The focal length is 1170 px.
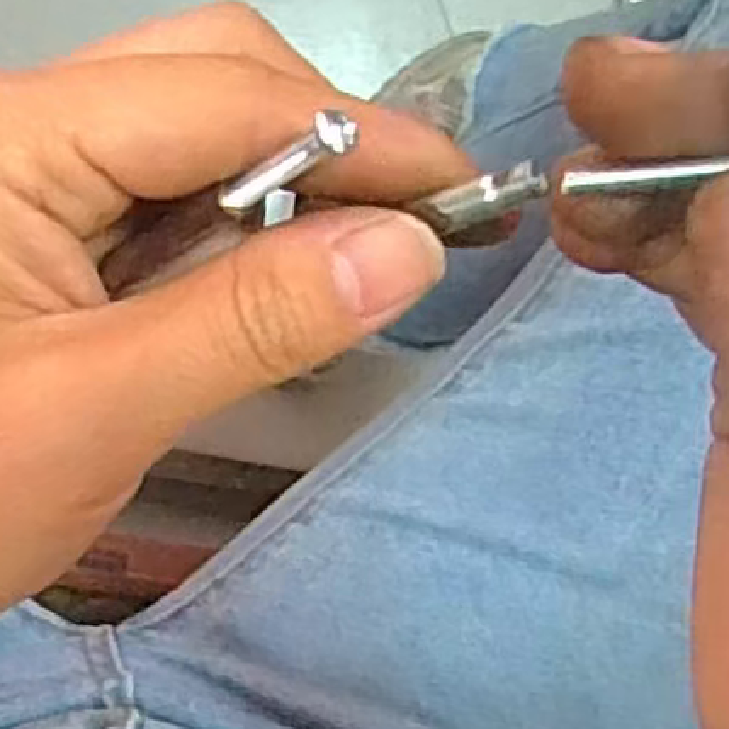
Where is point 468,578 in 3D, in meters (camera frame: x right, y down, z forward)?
(0.030, 0.064, 0.355)

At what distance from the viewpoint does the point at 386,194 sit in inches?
6.17

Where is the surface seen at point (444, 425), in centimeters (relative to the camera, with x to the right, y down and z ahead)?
(2.4, 2.0, 38.1)

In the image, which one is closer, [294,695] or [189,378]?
[189,378]

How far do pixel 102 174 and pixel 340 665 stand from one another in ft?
0.79

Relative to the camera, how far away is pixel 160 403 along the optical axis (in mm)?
146

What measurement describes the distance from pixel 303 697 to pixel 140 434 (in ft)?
0.75

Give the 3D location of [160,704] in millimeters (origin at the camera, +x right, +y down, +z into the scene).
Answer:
(-58, 97, 325)

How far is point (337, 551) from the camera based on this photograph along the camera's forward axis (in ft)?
1.22

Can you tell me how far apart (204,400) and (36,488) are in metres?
0.02

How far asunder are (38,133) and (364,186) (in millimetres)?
43

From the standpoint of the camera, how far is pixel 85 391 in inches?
5.57

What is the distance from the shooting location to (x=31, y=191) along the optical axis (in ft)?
0.46

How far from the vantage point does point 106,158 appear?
0.14 m

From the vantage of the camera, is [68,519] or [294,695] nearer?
[68,519]

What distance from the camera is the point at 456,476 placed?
367 mm

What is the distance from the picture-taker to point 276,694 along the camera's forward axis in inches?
14.07

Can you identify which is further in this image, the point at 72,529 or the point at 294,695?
the point at 294,695

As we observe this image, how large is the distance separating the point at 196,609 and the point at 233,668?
28 mm

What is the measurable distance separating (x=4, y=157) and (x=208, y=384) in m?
0.04

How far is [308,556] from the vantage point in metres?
0.37
